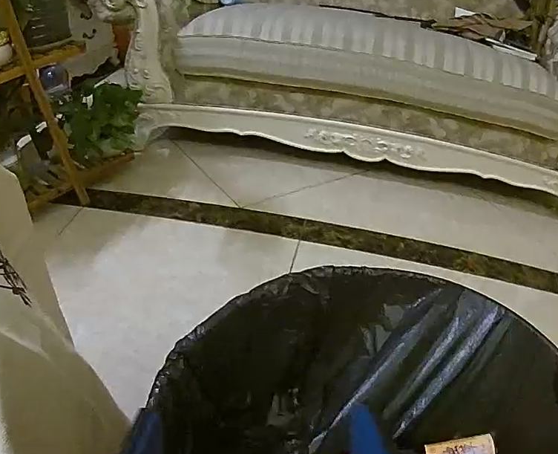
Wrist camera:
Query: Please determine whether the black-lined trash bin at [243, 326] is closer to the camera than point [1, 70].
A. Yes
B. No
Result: A. Yes
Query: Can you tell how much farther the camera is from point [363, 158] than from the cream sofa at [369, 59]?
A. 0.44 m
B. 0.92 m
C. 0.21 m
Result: C. 0.21 m
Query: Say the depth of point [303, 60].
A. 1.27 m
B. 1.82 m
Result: A. 1.27 m
